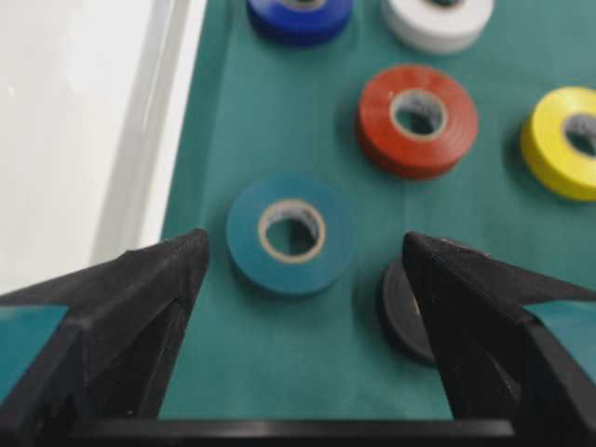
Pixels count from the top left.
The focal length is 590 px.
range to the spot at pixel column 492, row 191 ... 37.1 cm
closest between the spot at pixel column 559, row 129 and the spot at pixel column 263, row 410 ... the spot at pixel column 263, row 410
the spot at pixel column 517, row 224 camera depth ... 36.3 cm
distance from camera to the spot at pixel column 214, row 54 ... 39.1 cm
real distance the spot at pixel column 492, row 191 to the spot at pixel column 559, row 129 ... 6.0 cm
